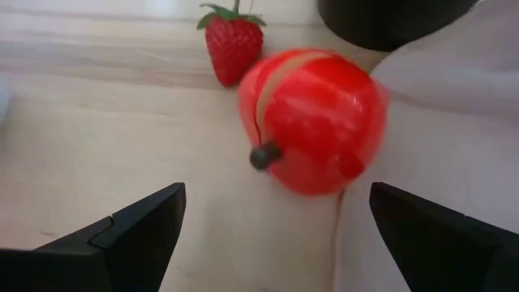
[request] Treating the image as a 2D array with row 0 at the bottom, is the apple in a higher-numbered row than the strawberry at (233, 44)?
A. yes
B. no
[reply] B
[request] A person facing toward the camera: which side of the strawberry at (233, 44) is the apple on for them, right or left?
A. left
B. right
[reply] A
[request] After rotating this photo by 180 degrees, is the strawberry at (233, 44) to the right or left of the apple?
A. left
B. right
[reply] B
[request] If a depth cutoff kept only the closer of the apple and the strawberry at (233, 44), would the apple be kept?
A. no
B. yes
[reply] B
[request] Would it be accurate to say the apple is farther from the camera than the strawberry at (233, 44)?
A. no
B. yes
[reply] A
